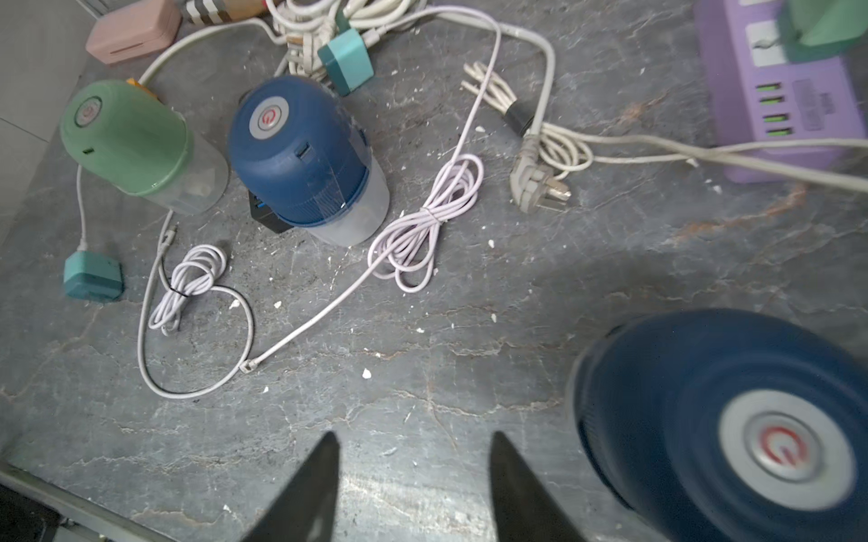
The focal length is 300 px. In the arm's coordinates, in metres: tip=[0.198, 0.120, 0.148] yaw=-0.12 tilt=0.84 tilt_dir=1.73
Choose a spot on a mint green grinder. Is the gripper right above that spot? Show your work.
Mint green grinder: pixel (125, 140)
Going straight down, the gripper lands at: (474, 412)
Offset right in the picture ≈ -0.267 m
Offset up in the picture ≈ 0.195 m
Picture right, in the arm's axes = (cos(yaw), sin(yaw)) = (cos(-0.12), sin(-0.12)) = (0.993, -0.120)
Picture up, in the arm's axes = (-sin(yaw), cos(yaw)) = (0.120, 0.993)
Move = offset right × picture right + offset up × picture up = -0.267 × (0.993, -0.120) + 0.195 × (0.120, 0.993) = (-0.242, 0.226) m
New position = tip + move = (0.198, 0.120) + (-0.242, 0.226) = (-0.044, 0.346) m
Distance to move = √((-0.242)² + 0.226²) = 0.331 m
Lined up (within 0.02 m)? 0.331 ≥ 0.02, so no
